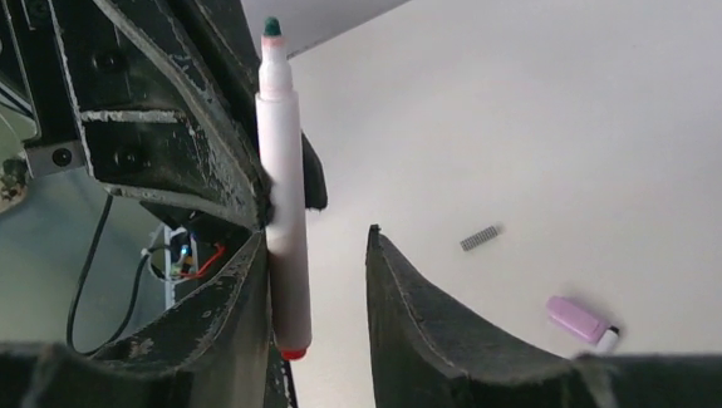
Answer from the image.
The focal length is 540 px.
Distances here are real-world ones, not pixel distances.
Q1. how far is it pixel (612, 249) to pixel (305, 327)
A1. Roughly 41.8 cm.

Q2. From the camera, how far is pixel (440, 109)?
A2. 62.7 cm.

Q3. Checking: how far is pixel (435, 216) from my camera right now?
A3. Estimated at 55.8 cm.

Q4. Compare the depth of pixel (109, 53) and pixel (453, 329); which is closer to the camera?
A4. Pixel (453, 329) is in front.

Q5. Tell me the distance from the camera to pixel (612, 249).
A5. Around 48.4 cm.

Q6. How far is pixel (48, 143) located from pixel (440, 109)?
A6. Roughly 50.7 cm in a straight line.

